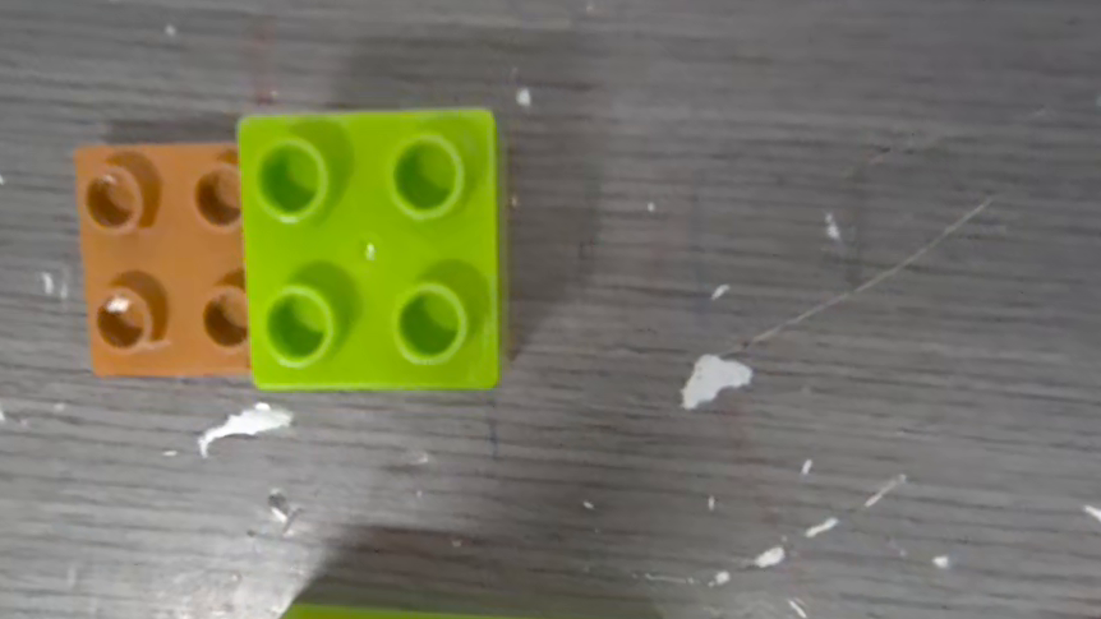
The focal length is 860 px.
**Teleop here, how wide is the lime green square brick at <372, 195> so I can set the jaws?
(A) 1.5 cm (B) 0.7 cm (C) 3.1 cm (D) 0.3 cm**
(C)

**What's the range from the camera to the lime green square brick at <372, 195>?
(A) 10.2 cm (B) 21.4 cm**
(A)

